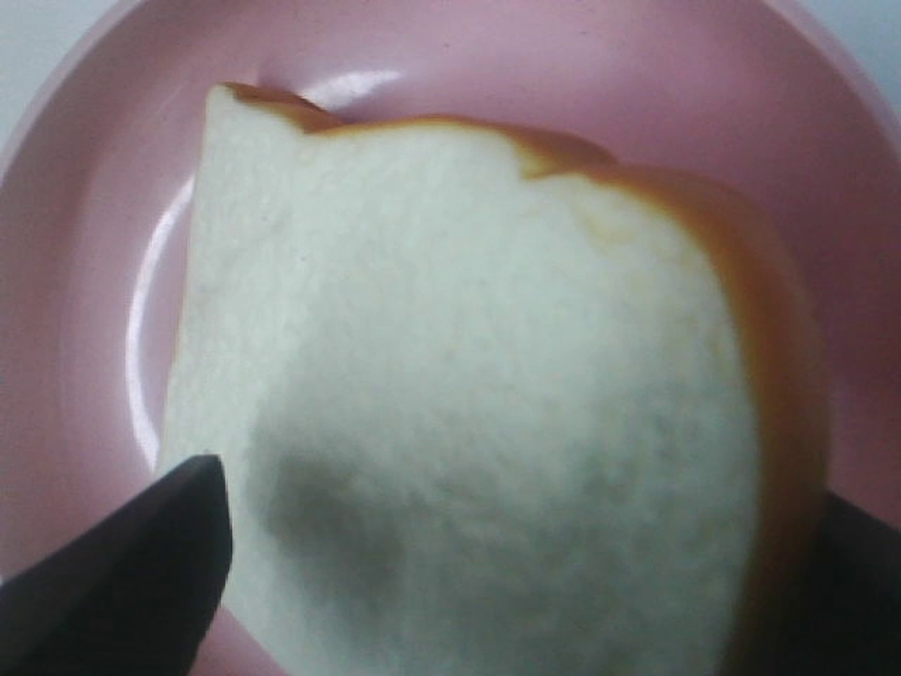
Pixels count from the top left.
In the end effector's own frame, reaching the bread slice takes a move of 0.6 cm to the right, 3.1 cm up and 1.5 cm back.
